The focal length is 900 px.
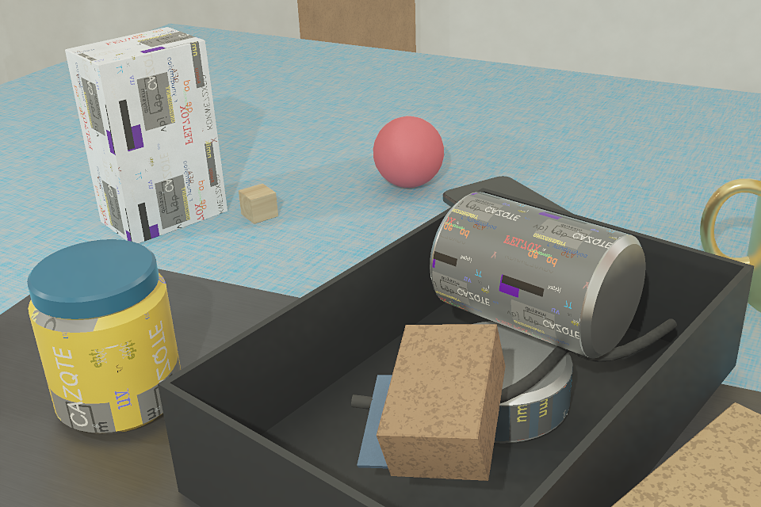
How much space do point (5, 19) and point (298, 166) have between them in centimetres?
259.2

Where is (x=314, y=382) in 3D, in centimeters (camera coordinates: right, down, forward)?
(-4.2, 8.1, 56.6)

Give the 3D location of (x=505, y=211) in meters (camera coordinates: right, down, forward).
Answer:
(0.074, -0.025, 0.534)

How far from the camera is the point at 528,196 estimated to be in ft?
2.645

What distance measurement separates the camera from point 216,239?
2.538 feet

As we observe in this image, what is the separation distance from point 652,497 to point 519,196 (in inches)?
17.09

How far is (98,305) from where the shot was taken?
1.658 ft

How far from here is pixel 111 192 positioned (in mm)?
765

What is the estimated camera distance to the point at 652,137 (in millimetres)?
941

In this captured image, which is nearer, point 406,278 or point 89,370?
point 89,370

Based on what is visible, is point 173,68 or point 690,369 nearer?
point 690,369

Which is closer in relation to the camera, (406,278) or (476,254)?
(476,254)

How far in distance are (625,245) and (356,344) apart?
7.43 inches

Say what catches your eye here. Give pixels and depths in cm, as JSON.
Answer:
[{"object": "box", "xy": [443, 402], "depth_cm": 42.9}, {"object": "can", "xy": [538, 272], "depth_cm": 50.1}]

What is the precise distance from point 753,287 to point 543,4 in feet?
7.682

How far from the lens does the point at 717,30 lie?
279.7 cm

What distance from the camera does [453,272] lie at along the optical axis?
1.758 feet

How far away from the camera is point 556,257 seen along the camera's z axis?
0.498 meters
